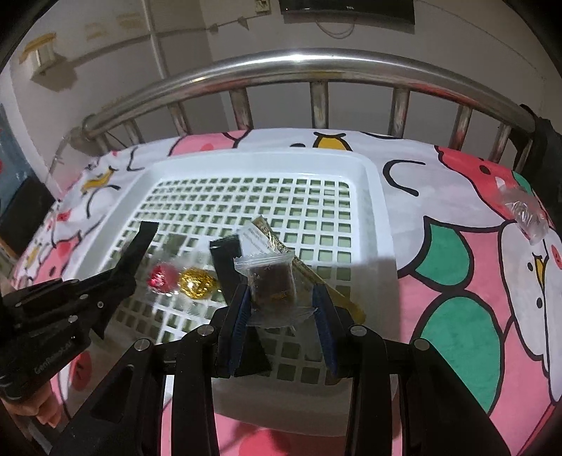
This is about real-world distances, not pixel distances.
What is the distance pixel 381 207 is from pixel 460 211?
0.440ft

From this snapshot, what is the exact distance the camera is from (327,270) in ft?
0.535

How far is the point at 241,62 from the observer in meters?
0.260

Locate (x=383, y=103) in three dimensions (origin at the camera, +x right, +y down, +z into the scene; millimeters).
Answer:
(641, -808, 1037)

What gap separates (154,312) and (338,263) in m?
0.159

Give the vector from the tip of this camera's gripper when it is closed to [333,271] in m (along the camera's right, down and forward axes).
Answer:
(0.041, -0.008, 0.033)

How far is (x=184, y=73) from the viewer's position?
0.279 metres

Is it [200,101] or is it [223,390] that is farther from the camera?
[200,101]

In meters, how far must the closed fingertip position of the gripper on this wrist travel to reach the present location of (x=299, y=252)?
0.055

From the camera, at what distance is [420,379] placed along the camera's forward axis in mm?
47

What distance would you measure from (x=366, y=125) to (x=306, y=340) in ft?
4.655

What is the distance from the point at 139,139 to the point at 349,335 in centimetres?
54.9

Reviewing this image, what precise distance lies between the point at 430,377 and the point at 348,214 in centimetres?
16.6

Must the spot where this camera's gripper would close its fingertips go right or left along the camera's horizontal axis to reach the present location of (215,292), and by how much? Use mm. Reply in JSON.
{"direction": "left", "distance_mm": 50}

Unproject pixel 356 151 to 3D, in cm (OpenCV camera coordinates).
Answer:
(11.0, -11.9, 28.0)

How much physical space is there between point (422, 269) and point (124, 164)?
55.4cm

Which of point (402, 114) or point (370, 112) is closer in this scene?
point (402, 114)

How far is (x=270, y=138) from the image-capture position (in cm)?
32.6

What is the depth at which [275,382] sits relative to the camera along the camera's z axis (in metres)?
0.115

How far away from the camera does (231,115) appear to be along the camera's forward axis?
135.5cm

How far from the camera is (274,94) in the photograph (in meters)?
1.162

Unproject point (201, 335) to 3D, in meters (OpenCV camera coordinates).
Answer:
(-0.030, 0.039, 0.073)

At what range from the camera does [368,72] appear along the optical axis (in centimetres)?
23.8

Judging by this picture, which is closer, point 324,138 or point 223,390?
point 223,390

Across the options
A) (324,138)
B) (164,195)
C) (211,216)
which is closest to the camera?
(211,216)

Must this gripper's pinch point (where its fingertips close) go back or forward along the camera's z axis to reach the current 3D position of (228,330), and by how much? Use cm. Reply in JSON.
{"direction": "back", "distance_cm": 5.2}

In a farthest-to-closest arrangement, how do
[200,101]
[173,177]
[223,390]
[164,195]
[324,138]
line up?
[200,101], [324,138], [173,177], [164,195], [223,390]
